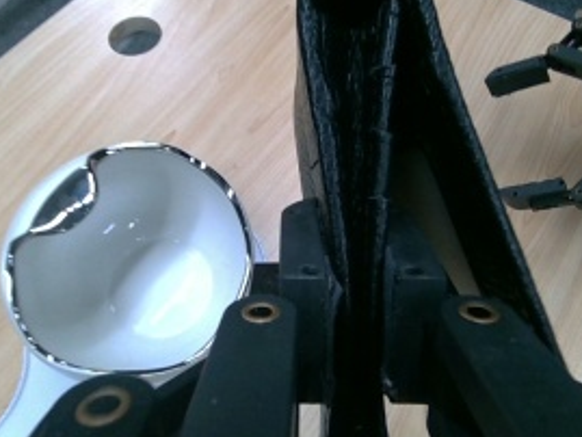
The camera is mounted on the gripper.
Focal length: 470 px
### Quick one: depth of the point at <219, 148>? Reply in plain English.
The depth is 0.385 m.

### Quick one: depth of the point at <42, 96>? Reply in plain English.
The depth is 0.409 m.

### Quick one: depth of the point at <271, 204>? Reply in plain English.
The depth is 0.362 m.

